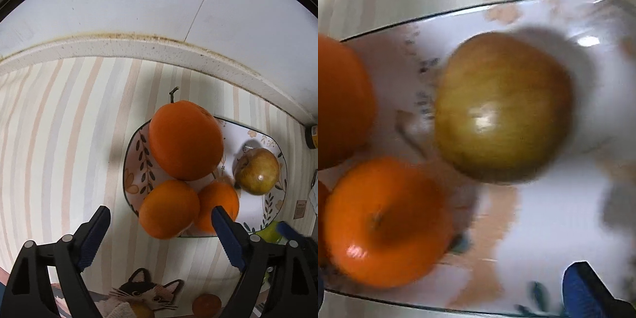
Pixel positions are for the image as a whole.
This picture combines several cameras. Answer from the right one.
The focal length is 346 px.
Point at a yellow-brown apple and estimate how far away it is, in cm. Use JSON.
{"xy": [503, 107], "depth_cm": 12.3}
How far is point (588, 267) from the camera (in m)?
0.10
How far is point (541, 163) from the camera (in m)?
0.13
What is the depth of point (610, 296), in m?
0.09
